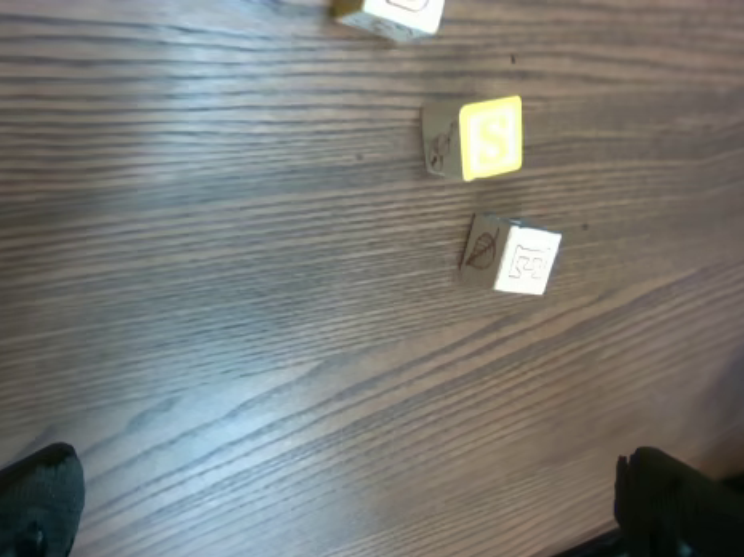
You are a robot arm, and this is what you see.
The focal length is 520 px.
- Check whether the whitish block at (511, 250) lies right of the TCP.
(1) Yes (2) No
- (1)
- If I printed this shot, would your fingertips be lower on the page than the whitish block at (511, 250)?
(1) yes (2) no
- (1)
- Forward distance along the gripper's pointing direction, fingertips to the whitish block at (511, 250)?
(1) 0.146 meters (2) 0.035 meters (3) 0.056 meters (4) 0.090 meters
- (1)
